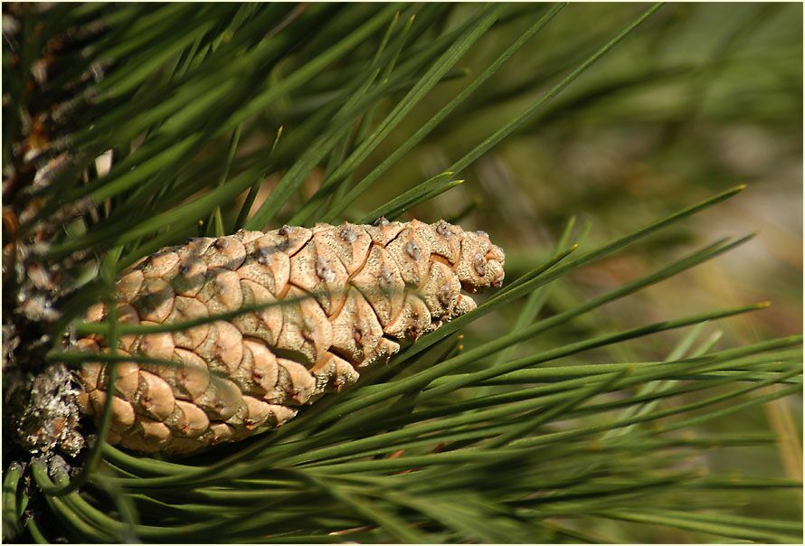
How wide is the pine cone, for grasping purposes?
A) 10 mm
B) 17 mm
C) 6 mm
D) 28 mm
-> D
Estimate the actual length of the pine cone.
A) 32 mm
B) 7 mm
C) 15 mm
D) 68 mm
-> D
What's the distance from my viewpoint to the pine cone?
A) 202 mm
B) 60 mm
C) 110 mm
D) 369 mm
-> A
